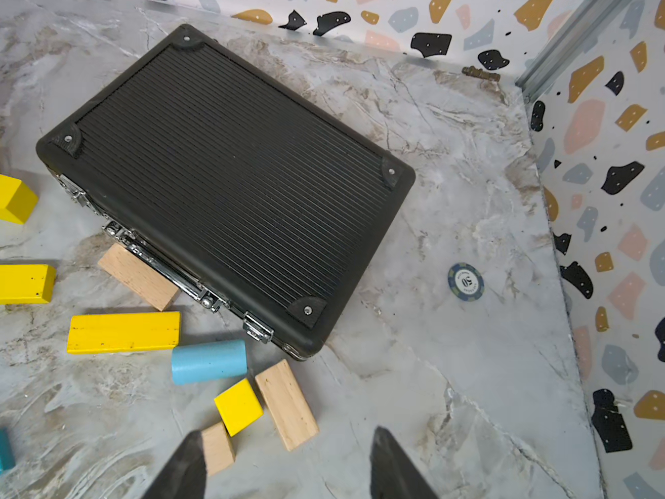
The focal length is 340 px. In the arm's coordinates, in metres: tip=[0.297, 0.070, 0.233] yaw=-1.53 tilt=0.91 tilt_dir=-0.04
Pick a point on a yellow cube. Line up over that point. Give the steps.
Yellow cube: pixel (237, 404)
Where the gripper would land: (264, 433)
Gap right in the picture ≈ -0.023 m
Gap up in the picture ≈ 0.019 m
Picture right, in the arm's axes = (cos(yaw), sin(yaw)) = (cos(-1.53), sin(-1.53)) = (0.041, -0.999)
Picture up, in the arm's axes = (-sin(yaw), cos(yaw)) = (0.999, 0.041)
Move = gap right × picture right + gap up × picture up = -0.023 × (0.041, -0.999) + 0.019 × (0.999, 0.041) = (0.018, 0.024) m
New position = tip + move = (0.297, 0.070) + (0.018, 0.024) = (0.315, 0.094) m
Length of the move = √(0.018² + 0.024²) = 0.030 m
Lined up before moving (within 0.02 m)? 0.030 ≥ 0.02, so no
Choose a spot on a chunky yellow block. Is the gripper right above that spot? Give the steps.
Chunky yellow block: pixel (112, 333)
Where the gripper would land: (264, 433)
Gap right in the picture ≈ -0.133 m
Gap up in the picture ≈ 0.071 m
Picture right, in the arm's axes = (cos(yaw), sin(yaw)) = (cos(-1.53), sin(-1.53)) = (0.041, -0.999)
Picture up, in the arm's axes = (-sin(yaw), cos(yaw)) = (0.999, 0.041)
Move = gap right × picture right + gap up × picture up = -0.133 × (0.041, -0.999) + 0.071 × (0.999, 0.041) = (0.065, 0.136) m
New position = tip + move = (0.297, 0.070) + (0.065, 0.136) = (0.362, 0.206) m
Length of the move = √(0.065² + 0.136²) = 0.151 m
Lined up (within 0.02 m)? 0.151 ≥ 0.02, so no
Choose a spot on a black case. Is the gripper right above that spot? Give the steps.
Black case: pixel (234, 185)
Where the gripper would land: (264, 433)
Gap right in the picture ≈ -0.036 m
Gap up in the picture ≈ 0.187 m
Picture right, in the arm's axes = (cos(yaw), sin(yaw)) = (cos(-1.53), sin(-1.53)) = (0.041, -0.999)
Picture up, in the arm's axes = (-sin(yaw), cos(yaw)) = (0.999, 0.041)
Move = gap right × picture right + gap up × picture up = -0.036 × (0.041, -0.999) + 0.187 × (0.999, 0.041) = (0.185, 0.044) m
New position = tip + move = (0.297, 0.070) + (0.185, 0.044) = (0.482, 0.114) m
Length of the move = √(0.185² + 0.044²) = 0.190 m
Lined up (within 0.02 m)? 0.190 ≥ 0.02, so no
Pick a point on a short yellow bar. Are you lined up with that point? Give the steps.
Short yellow bar: pixel (1, 284)
Where the gripper would land: (264, 433)
Gap right in the picture ≈ -0.232 m
Gap up in the picture ≈ 0.107 m
Picture right, in the arm's axes = (cos(yaw), sin(yaw)) = (cos(-1.53), sin(-1.53)) = (0.041, -0.999)
Picture up, in the arm's axes = (-sin(yaw), cos(yaw)) = (0.999, 0.041)
Move = gap right × picture right + gap up × picture up = -0.232 × (0.041, -0.999) + 0.107 × (0.999, 0.041) = (0.097, 0.236) m
New position = tip + move = (0.297, 0.070) + (0.097, 0.236) = (0.394, 0.306) m
Length of the move = √(0.097² + 0.236²) = 0.255 m
Lined up (within 0.02 m)? 0.255 ≥ 0.02, so no
